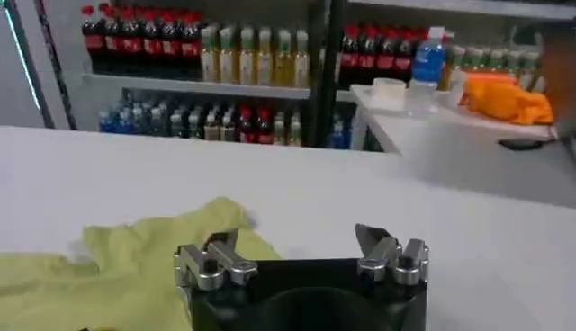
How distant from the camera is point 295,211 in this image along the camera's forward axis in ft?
1.169

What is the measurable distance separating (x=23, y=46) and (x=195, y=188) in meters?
2.004

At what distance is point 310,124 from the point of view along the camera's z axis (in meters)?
1.230

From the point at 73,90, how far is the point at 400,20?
143.4 cm

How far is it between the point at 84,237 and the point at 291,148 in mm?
323

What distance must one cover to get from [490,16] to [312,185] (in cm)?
151.2

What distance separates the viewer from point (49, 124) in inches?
73.00

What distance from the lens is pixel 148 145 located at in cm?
48.9

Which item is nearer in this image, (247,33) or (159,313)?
(159,313)

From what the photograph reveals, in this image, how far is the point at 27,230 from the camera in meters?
0.294

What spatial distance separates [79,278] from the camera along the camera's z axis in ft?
0.811

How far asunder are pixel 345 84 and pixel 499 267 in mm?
989

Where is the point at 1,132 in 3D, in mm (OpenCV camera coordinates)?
(-485, -65, 494)

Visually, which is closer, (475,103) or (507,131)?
(507,131)

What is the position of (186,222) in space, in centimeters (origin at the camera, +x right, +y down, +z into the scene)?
(-11.4, 5.6, 32.2)

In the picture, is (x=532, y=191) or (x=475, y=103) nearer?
(x=532, y=191)

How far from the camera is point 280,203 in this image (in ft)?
1.212

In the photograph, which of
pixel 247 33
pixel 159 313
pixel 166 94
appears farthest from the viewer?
pixel 166 94

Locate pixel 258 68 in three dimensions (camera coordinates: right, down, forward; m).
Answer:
(-0.128, -0.399, 1.160)

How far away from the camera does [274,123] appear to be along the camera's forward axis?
129.6 centimetres

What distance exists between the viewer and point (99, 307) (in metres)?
0.226

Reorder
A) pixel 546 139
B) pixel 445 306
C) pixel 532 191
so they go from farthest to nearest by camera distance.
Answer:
1. pixel 546 139
2. pixel 532 191
3. pixel 445 306

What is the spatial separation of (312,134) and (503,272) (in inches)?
37.62
